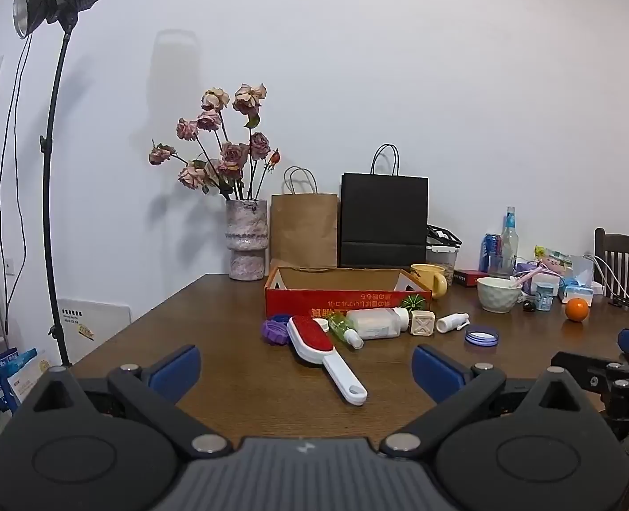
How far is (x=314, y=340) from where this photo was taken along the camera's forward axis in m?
0.47

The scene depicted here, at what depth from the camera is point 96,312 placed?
3.648 feet

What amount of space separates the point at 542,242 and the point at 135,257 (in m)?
1.50

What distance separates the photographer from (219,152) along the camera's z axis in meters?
1.02

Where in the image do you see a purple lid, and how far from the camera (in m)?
(275, 332), 0.522 m

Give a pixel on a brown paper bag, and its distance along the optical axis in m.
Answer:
(304, 230), 0.985 m

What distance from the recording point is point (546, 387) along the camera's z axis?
68 millimetres

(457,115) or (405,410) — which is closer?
(405,410)

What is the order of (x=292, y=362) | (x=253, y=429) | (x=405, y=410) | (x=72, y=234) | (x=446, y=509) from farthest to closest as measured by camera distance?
(x=72, y=234)
(x=292, y=362)
(x=405, y=410)
(x=253, y=429)
(x=446, y=509)

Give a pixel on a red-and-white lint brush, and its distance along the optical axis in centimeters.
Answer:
(321,352), 44.7 centimeters

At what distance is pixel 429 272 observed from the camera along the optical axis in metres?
0.81

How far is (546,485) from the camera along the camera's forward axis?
0.120 ft

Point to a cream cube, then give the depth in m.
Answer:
(422,324), 0.571 m

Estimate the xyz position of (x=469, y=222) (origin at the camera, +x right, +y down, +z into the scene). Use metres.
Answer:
(0.523, -0.114, 1.027)

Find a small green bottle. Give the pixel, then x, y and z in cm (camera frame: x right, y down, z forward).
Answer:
(344,330), at (5.0, 12.4, 54.2)

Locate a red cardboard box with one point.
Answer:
(347, 300)

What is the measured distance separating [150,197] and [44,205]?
39.8 centimetres

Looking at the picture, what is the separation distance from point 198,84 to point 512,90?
1.12 m

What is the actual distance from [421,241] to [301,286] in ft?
1.23

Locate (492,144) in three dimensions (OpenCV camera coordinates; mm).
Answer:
(612, -384, 979)

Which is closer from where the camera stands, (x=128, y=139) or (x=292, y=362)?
(x=292, y=362)

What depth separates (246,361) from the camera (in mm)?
469

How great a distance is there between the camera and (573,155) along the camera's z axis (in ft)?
3.15
